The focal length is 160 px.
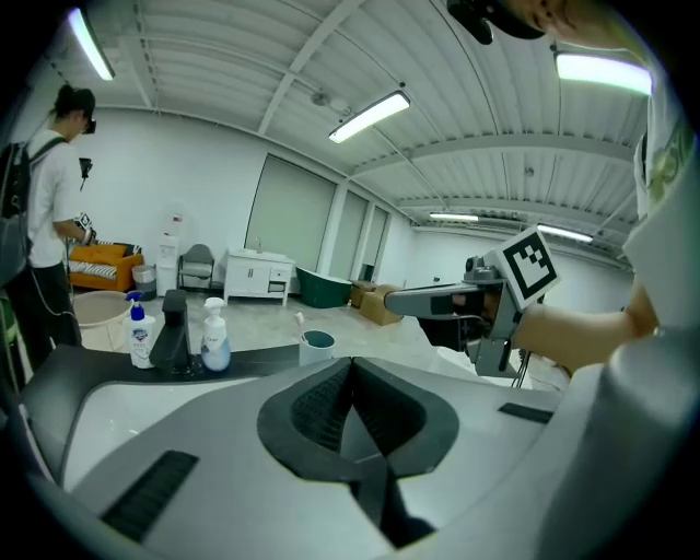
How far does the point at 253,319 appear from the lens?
2.029 metres

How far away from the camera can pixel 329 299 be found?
3.222 meters

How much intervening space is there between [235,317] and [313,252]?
2102 millimetres

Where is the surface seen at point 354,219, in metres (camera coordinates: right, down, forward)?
(0.153, -1.508, 4.072)

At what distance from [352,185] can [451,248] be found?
3489mm

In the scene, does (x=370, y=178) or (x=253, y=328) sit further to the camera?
(x=370, y=178)

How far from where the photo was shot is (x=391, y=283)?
212.18 inches

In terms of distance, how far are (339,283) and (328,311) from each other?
0.582 m

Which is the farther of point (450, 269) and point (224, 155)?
point (450, 269)

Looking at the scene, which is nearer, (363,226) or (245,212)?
(245,212)

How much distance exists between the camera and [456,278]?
14.643ft

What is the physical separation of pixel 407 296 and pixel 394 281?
5.506 meters

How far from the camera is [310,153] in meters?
2.627

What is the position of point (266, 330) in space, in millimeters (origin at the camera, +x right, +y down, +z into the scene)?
(-1029, 655, 1894)

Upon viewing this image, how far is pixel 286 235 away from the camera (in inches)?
121.07

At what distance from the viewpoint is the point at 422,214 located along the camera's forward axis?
16.023 feet

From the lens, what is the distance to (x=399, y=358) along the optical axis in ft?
6.696

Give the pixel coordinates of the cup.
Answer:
(315, 347)
